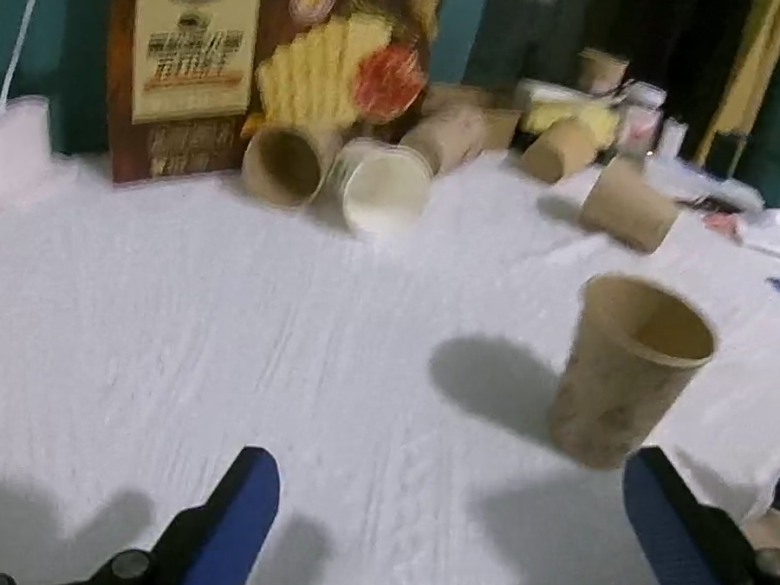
Input: When the brown cup @ [601, 394] is moved to the white cloth @ [447, 575], does it go right or left in the photo?
(A) right
(B) left
Output: B
Input: With an aperture of 10cm, is the gripper too narrow for the paper cup @ [563, 148]?
(A) No
(B) Yes
Output: A
Input: Pick right or left: which way should the paper cup @ [563, 148] move to be centred horizontally in this photo?
(A) right
(B) left
Output: B
Input: Against the brown cup @ [601, 394], is the paper cup @ [563, 148] down or up in the picture?
(A) down
(B) up
Output: B
Input: Moving the paper cup @ [563, 148] toward the white cloth @ [447, 575]: up or down, as seen in the picture?
(A) down
(B) up
Output: A
